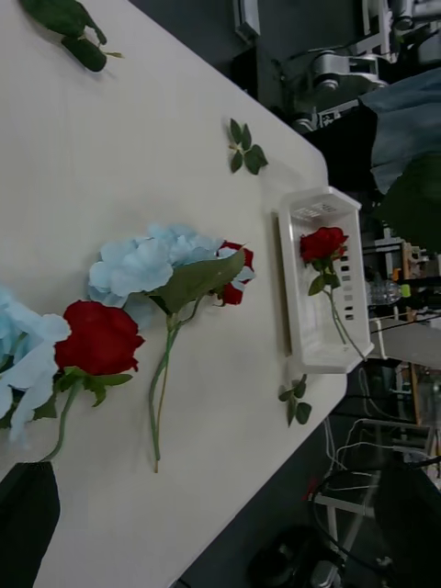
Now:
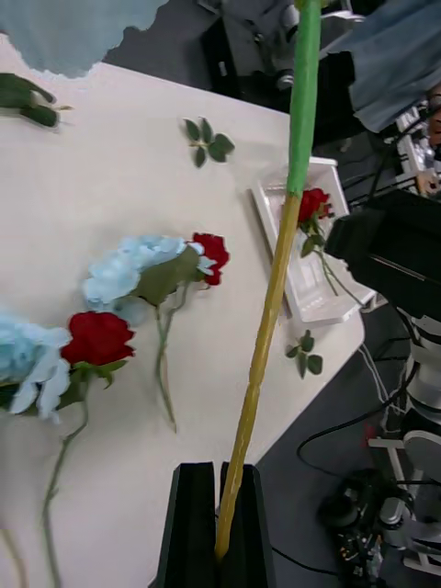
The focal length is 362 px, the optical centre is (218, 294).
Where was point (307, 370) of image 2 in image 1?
[294, 418]
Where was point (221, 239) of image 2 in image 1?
[251, 254]
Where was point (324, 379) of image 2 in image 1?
[307, 431]
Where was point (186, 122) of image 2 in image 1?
[231, 122]
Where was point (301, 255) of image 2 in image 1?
[309, 293]
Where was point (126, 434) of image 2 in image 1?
[99, 468]
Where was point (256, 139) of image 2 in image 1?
[287, 162]
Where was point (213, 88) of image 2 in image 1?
hidden
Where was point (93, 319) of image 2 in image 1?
[100, 313]
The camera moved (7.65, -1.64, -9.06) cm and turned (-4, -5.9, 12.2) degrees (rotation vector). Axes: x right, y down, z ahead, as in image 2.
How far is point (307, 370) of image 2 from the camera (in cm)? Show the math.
Match in image 1: (294, 418)
Lens distortion: small
Corrected for the turn = (294, 418) rotated by (4, 5.9, -12.2) degrees = (354, 371)
Shift in x = 354 − 307 = 47 px
Pixels from centre = 354 − 218 = 136 px
Depth = (focal length × move right − pixels from centre × move ahead) ÷ shift = (362 × 7.65 − 136 × (-9.06)) ÷ 47 = (2769.3 − (-1232.16)) ÷ 47 = 4001.46 ÷ 47 = 85.1 cm
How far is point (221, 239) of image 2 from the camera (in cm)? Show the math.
Match in image 1: (251, 254)
Lens distortion: small
Corrected for the turn = (251, 254) rotated by (4, 5.9, -12.2) degrees = (277, 217)
Shift in x = 277 − 221 = 56 px
Pixels from centre = 277 − 218 = 59 px
Depth = (focal length × move right − pixels from centre × move ahead) ÷ shift = (362 × 7.65 − 59 × (-9.06)) ÷ 56 = (2769.3 − (-534.54)) ÷ 56 = 3303.84 ÷ 56 = 59.0 cm
